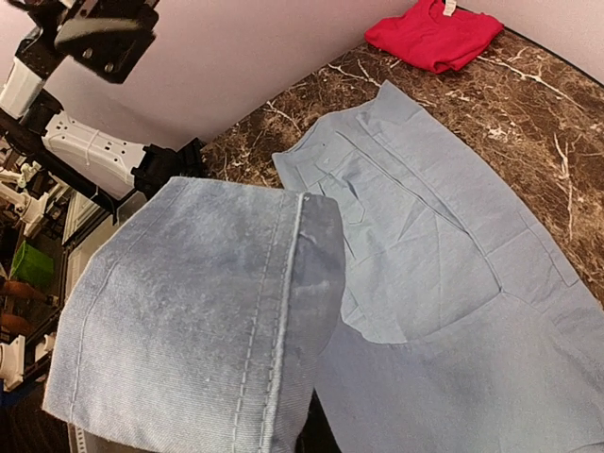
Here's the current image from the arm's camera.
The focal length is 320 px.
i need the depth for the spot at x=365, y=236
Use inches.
16.3
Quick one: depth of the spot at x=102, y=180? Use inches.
28.3
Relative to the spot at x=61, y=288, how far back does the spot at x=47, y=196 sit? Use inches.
13.1
